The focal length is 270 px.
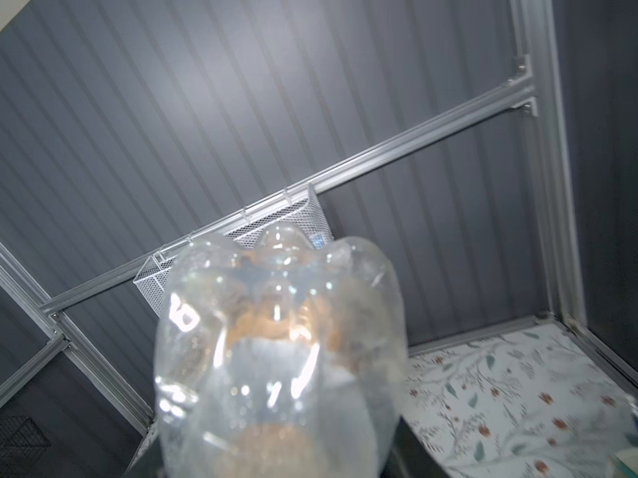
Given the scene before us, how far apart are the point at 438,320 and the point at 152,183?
717mm

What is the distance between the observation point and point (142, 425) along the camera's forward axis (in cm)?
83.8

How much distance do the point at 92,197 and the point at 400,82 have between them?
0.668m

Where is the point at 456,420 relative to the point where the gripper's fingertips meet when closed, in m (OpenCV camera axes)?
(0.259, 0.263, 0.439)

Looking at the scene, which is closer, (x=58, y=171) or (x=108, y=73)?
(x=108, y=73)

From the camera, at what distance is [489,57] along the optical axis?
45.4cm

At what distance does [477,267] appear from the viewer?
620 mm

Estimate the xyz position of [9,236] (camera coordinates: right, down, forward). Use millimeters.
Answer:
(-788, -5, 587)

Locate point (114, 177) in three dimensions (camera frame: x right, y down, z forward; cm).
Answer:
(-44.2, -12.5, 52.5)

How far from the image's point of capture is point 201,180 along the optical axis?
530 millimetres

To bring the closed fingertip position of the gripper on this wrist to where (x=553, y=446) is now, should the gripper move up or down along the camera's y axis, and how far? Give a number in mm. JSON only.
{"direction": "down", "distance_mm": 247}

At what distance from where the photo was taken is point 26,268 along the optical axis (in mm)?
627

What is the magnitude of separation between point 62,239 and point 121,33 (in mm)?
478

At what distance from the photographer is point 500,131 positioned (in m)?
0.502

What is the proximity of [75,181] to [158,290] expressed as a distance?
1.031 ft

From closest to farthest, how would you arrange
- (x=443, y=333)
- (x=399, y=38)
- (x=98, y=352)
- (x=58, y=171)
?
(x=399, y=38) → (x=58, y=171) → (x=443, y=333) → (x=98, y=352)

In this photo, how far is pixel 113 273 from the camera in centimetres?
61.8

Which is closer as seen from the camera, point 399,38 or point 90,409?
point 399,38

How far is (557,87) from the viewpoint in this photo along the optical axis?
0.443 m

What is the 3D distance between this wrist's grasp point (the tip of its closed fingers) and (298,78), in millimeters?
477

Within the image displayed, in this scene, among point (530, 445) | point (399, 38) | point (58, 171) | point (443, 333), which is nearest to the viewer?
point (399, 38)

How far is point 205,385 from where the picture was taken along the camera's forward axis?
2.29 inches

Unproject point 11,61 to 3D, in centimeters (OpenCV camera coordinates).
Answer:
(-58.3, -31.7, 43.1)

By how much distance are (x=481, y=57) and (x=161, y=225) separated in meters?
0.671

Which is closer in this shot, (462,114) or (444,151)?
(462,114)

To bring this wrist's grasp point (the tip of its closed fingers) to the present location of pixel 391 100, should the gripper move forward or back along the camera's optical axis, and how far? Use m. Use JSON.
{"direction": "forward", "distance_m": 0.382}

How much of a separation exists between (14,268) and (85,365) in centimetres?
31.9
